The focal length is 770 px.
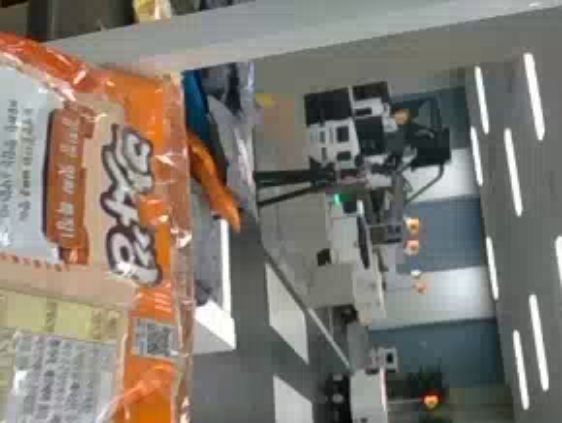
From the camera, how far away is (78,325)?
0.233 m

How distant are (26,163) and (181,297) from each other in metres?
0.071

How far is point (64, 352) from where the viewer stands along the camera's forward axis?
9.01 inches

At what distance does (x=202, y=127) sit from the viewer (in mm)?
1485

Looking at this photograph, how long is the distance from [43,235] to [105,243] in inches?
0.86

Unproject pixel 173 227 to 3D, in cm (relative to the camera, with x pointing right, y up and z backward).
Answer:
(-3.9, -0.6, -27.5)

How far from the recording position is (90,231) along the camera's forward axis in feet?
0.796

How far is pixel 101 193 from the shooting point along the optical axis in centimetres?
25.0

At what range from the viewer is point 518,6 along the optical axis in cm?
28.3

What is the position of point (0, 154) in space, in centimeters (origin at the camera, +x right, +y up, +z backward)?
(-8.5, 1.7, -22.9)

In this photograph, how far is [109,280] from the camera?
243mm

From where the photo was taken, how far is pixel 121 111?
269mm

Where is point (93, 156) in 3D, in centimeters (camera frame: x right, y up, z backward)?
(-6.2, 1.8, -25.2)

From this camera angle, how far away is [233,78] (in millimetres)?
1579

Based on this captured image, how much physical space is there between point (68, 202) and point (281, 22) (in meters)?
0.101

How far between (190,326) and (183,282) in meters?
0.016

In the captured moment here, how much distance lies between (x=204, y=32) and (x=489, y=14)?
101mm
